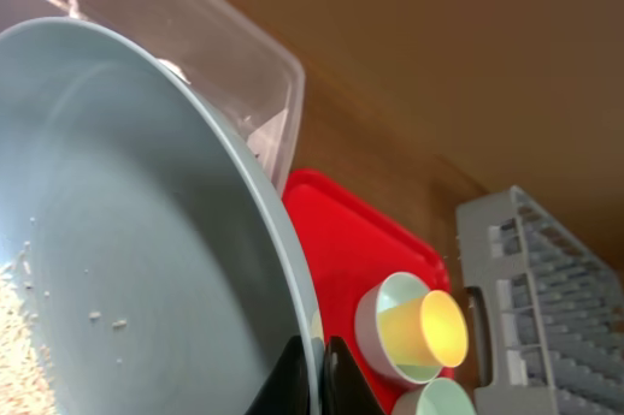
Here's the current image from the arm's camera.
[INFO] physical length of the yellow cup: 4 inches
